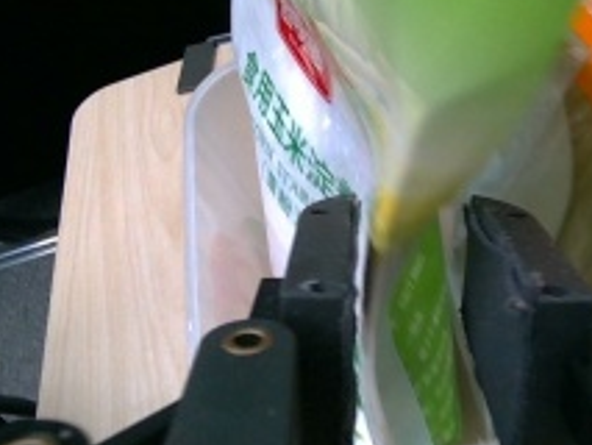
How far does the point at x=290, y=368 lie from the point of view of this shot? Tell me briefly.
The camera is separated from the point at x=290, y=368 by 6.6 centimeters.

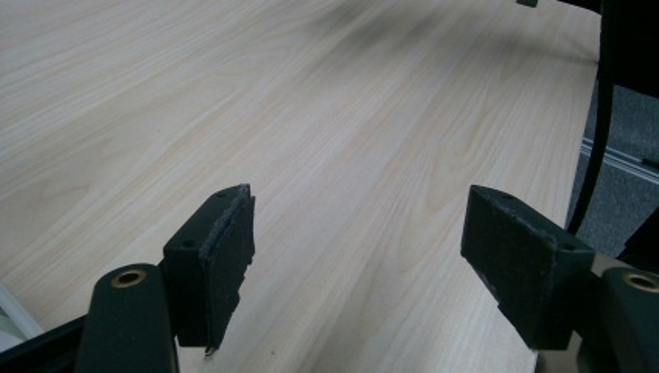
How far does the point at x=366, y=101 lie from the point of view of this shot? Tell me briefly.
The camera is separated from the point at x=366, y=101 by 24.6 centimeters.

